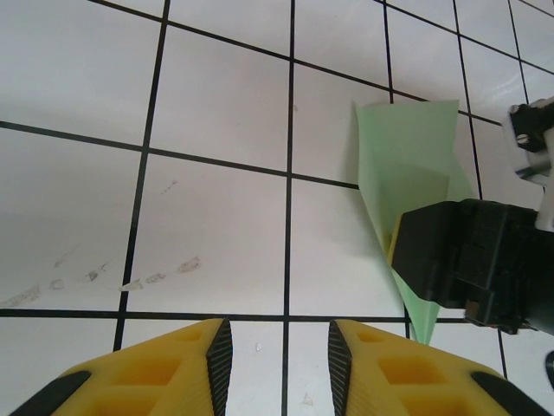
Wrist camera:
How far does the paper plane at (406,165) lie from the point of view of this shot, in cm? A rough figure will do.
29 centimeters.
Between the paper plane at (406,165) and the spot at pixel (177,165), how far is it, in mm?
191 millimeters.
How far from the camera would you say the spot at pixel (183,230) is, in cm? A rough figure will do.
21 centimeters.
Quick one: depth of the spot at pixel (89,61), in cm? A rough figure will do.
22 centimeters.
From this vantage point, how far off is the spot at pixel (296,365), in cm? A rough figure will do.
22 centimeters.
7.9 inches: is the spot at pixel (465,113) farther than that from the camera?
Yes.
